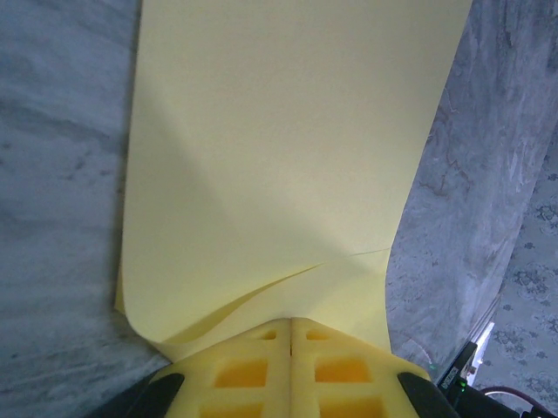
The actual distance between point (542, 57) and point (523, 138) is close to 0.068 meters.
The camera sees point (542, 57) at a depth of 0.256 meters.
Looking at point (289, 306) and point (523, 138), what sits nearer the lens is point (289, 306).
